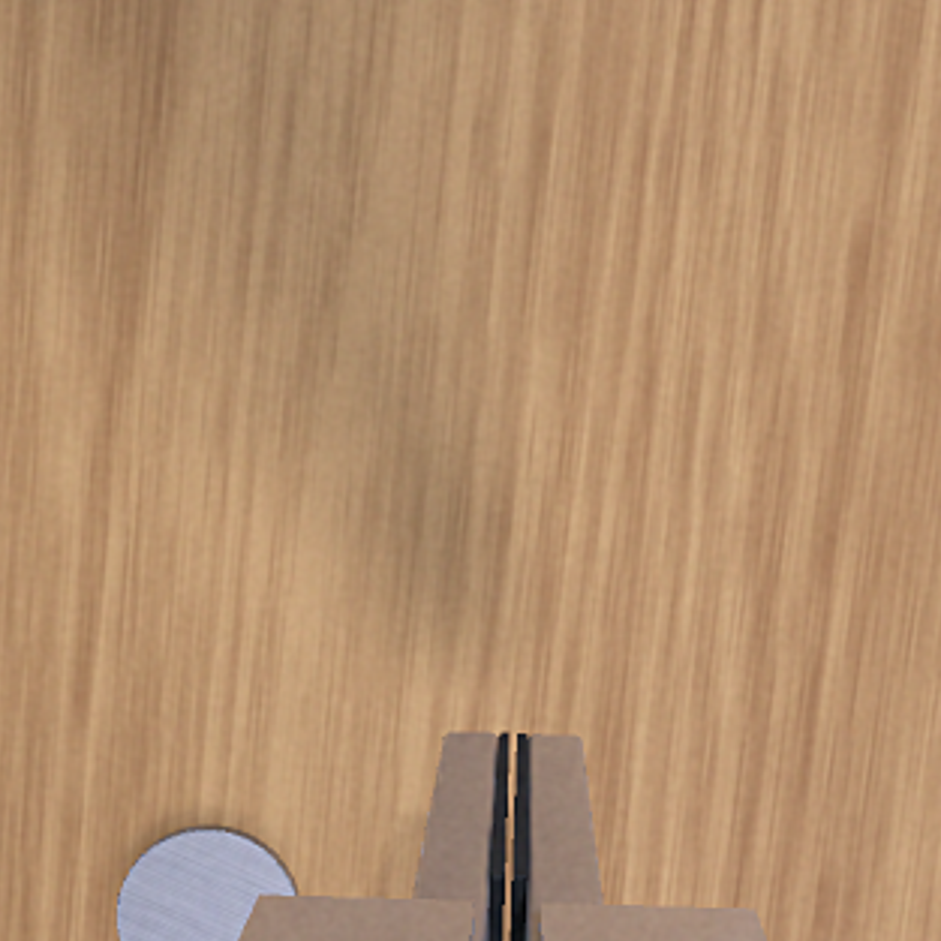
distance, fingertips to the coin - 2.1 inches
vertical gripper jog to point (846, 335) in wrist frame - Up by 2.1 inches
point (431, 263) above/below tool axis (wrist cam) - Up by 2.4 inches
lateral correction for point (846, 335) - Right by 1.7 inches
range to point (431, 263) - 6.2 inches
gripper lateral delta to point (431, 263) - Left by 0.4 inches
